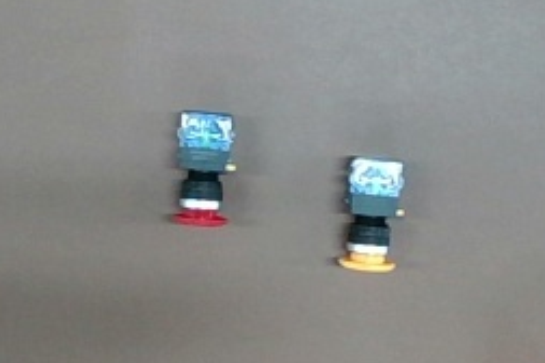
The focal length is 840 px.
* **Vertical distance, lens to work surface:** 23.1 inches
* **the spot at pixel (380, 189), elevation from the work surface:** 1.0 inches
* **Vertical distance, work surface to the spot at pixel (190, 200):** 1.1 inches
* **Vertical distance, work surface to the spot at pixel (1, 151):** 0.0 inches
